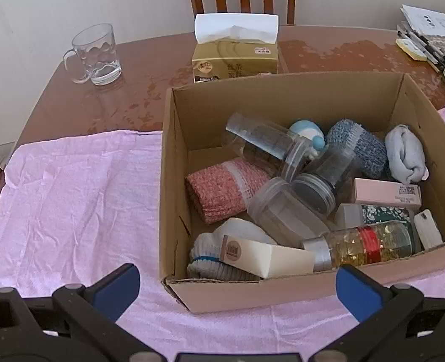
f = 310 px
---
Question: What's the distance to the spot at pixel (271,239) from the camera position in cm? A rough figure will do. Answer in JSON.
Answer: {"value_cm": 30}

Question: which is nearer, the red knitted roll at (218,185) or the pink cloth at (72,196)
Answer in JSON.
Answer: {"value": "red knitted roll"}

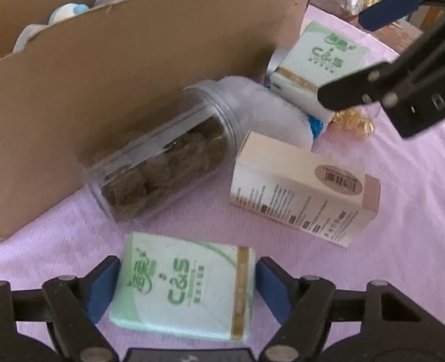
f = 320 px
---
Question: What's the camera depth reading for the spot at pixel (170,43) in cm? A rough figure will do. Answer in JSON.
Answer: {"value_cm": 15}

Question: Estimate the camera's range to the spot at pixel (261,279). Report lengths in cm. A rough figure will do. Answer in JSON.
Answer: {"value_cm": 13}

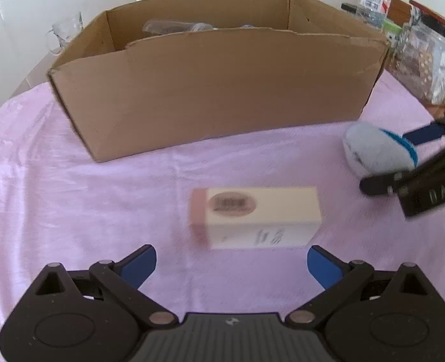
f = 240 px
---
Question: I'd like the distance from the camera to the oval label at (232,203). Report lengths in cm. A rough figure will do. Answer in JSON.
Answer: {"value_cm": 13}

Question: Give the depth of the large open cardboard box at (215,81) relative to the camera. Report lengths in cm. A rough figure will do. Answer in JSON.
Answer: {"value_cm": 16}

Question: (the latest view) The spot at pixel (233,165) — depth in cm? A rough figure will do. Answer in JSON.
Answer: {"value_cm": 20}

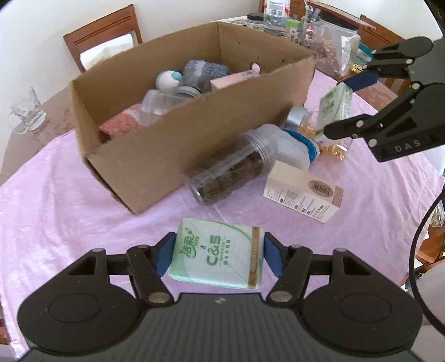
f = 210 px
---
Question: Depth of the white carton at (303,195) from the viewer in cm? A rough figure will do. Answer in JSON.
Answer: {"value_cm": 18}

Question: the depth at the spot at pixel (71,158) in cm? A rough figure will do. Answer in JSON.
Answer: {"value_cm": 28}

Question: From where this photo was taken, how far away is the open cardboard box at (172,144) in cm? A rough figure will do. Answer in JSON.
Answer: {"value_cm": 17}

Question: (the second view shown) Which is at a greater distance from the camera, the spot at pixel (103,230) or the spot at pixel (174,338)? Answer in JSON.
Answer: {"value": "spot at pixel (103,230)"}

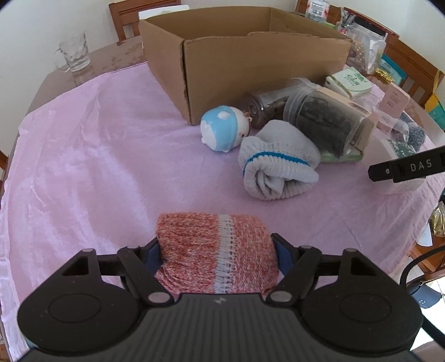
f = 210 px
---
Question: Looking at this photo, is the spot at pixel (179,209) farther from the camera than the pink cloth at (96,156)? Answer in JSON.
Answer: {"value": false}

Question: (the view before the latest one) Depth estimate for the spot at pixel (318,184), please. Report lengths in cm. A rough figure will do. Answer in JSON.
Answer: {"value_cm": 18}

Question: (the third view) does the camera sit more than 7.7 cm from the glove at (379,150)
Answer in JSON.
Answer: {"value": true}

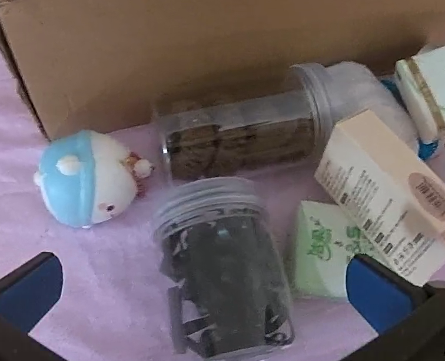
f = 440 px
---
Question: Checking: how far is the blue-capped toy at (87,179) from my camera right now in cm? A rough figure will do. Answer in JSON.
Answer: {"value_cm": 18}

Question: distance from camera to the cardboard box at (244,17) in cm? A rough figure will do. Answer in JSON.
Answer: {"value_cm": 19}

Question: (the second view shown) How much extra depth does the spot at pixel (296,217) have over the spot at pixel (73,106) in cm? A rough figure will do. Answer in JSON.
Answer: {"value_cm": 3}

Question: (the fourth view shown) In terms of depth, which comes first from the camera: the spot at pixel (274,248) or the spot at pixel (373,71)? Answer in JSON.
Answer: {"value": "spot at pixel (274,248)"}

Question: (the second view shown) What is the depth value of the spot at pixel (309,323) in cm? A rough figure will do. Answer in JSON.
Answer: {"value_cm": 7}

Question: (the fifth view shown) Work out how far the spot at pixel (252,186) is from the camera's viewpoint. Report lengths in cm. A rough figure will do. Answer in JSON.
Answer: {"value_cm": 16}

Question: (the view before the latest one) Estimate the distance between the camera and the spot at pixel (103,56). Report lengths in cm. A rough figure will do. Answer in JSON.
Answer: {"value_cm": 42}

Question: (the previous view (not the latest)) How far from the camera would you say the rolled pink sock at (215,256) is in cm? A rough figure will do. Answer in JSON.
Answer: {"value_cm": 12}

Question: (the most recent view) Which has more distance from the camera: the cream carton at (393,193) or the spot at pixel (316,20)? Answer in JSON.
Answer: {"value": "spot at pixel (316,20)"}

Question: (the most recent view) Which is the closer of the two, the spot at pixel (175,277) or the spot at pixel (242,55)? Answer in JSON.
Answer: {"value": "spot at pixel (175,277)"}

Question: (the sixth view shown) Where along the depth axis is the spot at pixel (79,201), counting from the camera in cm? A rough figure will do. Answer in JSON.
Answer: {"value_cm": 19}

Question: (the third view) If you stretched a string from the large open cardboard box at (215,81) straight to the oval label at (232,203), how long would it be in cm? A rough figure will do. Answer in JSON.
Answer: {"value_cm": 9}

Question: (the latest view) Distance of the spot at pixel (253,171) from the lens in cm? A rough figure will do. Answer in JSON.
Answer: {"value_cm": 24}

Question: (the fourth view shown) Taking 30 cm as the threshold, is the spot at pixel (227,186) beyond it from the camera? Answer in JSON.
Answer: {"value": false}

